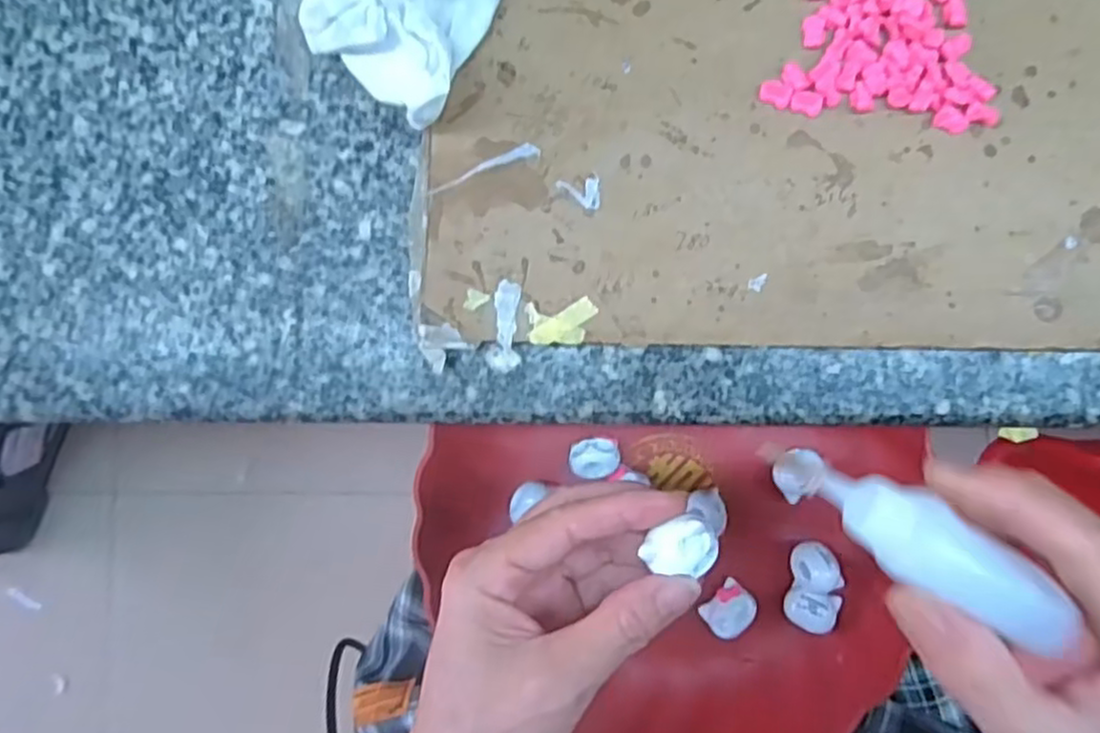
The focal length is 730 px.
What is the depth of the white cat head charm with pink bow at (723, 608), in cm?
37.5
